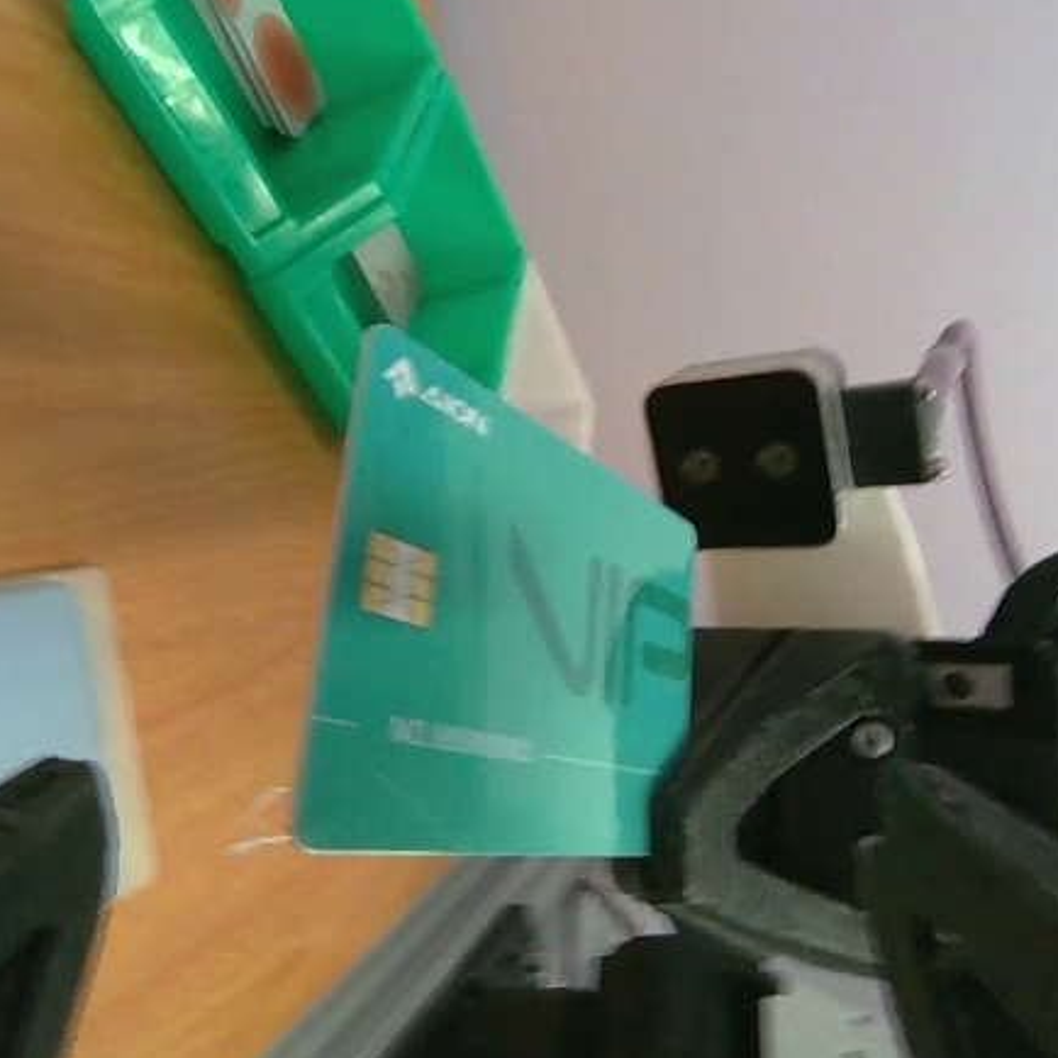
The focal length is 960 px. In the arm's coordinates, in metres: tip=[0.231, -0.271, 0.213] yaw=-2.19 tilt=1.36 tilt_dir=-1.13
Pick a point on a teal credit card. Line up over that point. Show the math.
Teal credit card: pixel (505, 654)
Going straight down, the gripper lands at: (409, 823)
Gap right in the image ≈ 0.010 m
Gap up in the image ≈ 0.022 m
Image right, in the arm's axes = (cos(yaw), sin(yaw)) = (cos(-2.19), sin(-2.19)) = (-0.580, -0.814)
Image up, in the arm's axes = (-sin(yaw), cos(yaw)) = (0.814, -0.580)
Move = gap right · image right + gap up · image up = 0.010 · (-0.580, -0.814) + 0.022 · (0.814, -0.580) = (0.012, -0.021) m
Goal = tip + move = (0.231, -0.271) + (0.012, -0.021) = (0.243, -0.292) m
Length of the move = √(0.012² + (-0.021)²) = 0.024 m
Lined up before the move (within 0.02 m)? 0.024 ≥ 0.02, so no
